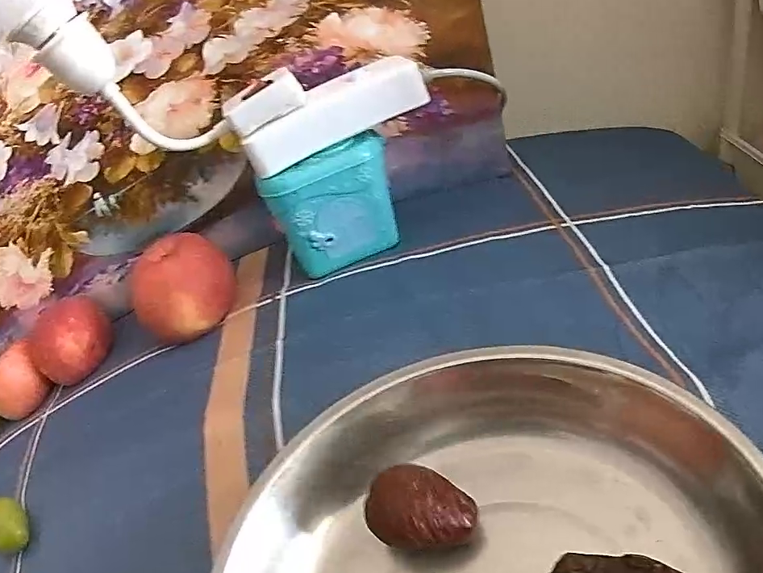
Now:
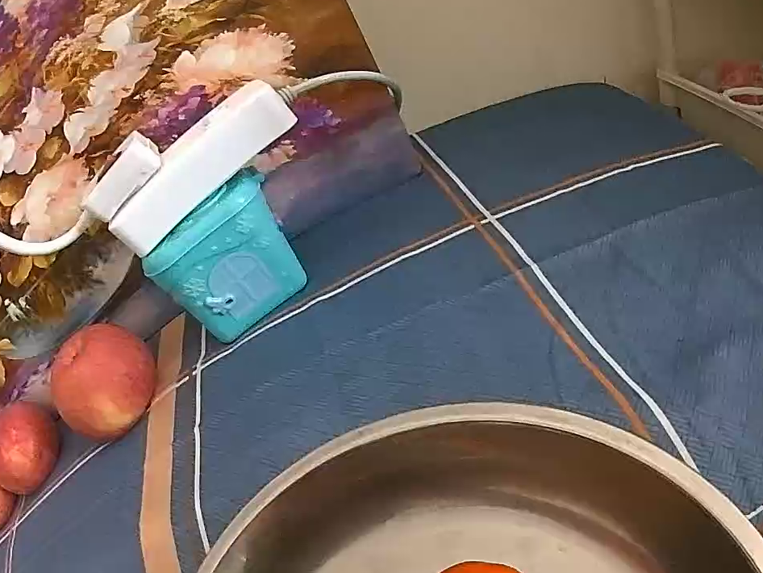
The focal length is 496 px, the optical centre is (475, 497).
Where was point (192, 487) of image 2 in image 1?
[270, 388]
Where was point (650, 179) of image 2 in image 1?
[705, 218]
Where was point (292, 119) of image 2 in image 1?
[426, 96]
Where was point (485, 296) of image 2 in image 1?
[562, 282]
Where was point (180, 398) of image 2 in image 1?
[260, 316]
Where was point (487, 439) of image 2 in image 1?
[569, 379]
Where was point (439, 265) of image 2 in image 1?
[522, 250]
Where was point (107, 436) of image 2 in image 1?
[176, 338]
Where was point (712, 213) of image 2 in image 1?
[753, 255]
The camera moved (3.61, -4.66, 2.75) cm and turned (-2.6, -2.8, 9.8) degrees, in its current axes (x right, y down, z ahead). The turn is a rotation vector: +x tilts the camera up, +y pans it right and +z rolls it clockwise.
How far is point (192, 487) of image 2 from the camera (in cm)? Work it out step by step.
In image 1: (270, 388)
Lens distortion: too large to triangulate
Depth ≈ 22.8 cm
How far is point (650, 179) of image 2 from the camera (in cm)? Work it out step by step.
In image 1: (705, 218)
Lens distortion: too large to triangulate
Depth ≈ 25.0 cm
